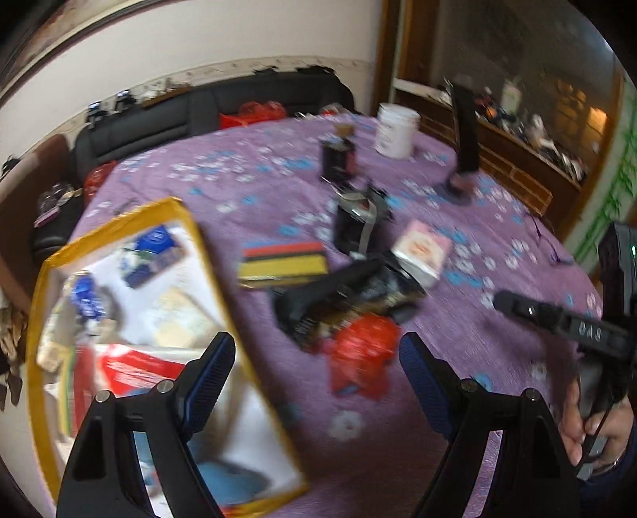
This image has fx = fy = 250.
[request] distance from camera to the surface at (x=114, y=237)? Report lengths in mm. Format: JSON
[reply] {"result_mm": 225}
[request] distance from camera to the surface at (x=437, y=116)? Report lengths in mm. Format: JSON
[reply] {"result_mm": 976}
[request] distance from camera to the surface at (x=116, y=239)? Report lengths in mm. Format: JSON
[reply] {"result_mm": 228}
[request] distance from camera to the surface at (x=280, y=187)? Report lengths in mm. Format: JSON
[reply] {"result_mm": 350}
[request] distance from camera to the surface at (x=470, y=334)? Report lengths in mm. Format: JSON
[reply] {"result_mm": 200}
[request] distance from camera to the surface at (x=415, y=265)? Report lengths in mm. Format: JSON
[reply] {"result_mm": 230}
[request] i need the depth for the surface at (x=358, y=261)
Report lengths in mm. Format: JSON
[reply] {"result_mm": 200}
